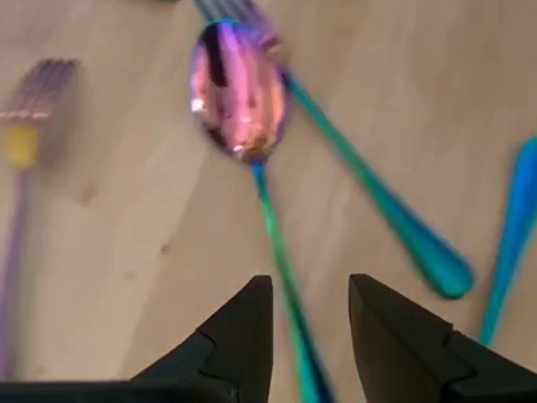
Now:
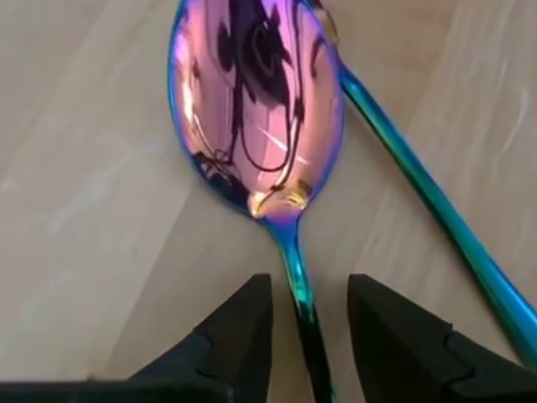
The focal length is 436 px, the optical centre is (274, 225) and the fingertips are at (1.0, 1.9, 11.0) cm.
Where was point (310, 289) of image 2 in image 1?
[273, 201]
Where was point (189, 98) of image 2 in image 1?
[200, 104]
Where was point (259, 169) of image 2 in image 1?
[235, 132]
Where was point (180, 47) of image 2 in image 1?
[193, 79]
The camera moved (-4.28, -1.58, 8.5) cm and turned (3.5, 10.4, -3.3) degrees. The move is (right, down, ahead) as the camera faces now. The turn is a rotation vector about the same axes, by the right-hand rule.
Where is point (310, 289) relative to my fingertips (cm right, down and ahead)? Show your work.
Same point in image 1: (273, 201)
Lens distortion: small
Without the rotation = (273, 201) rotated by (-3.5, -10.4, 3.3) degrees = (194, 225)
Parallax in x = 194 - 310 = -116 px
Pixels from centre = 194 - 274 = -80 px
Depth = (focal length * move right - pixels from centre * move ahead) / parallax = (436 * (-4.28) - (-80) * 8.5) / (-116) = (-1866.08 - (-680)) / (-116) = -1186.08 / (-116) = 10.2 cm
Right of the camera = (x - centre x) * depth / focal length = (310 - 274) * 10.2 / 436 = 0.8 cm
Down from the camera = (y - centre y) * depth / focal length = (289 - 225) * 10.2 / 436 = 1.5 cm
Offset = (right, down, depth) - fingertips = (0.8, 1.5, 10.2) - (1.0, 1.9, 11.0) = (-0.2, -0.4, -0.8) cm
Between the fingers? yes
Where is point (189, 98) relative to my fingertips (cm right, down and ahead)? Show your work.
Same point in image 1: (200, 104)
Lens distortion: small
Without the rotation = (200, 104) rotated by (-3.5, -10.4, 3.3) degrees = (124, 121)
Parallax in x = 124 - 189 = -65 px
Pixels from centre = 124 - 274 = -150 px
Depth = (focal length * move right - pixels from centre * move ahead) / parallax = (436 * (-4.28) - (-150) * 8.5) / (-65) = (-1866.08 - (-1275)) / (-65) = -591.08 / (-65) = 9.1 cm
Right of the camera = (x - centre x) * depth / focal length = (189 - 274) * 9.1 / 436 = -1.8 cm
Down from the camera = (y - centre y) * depth / focal length = (98 - 225) * 9.1 / 436 = -2.7 cm
Offset = (right, down, depth) - fingertips = (-1.8, -2.7, 9.1) - (1.0, 1.9, 11.0) = (-2.8, -4.6, -1.9) cm
Between the fingers? no
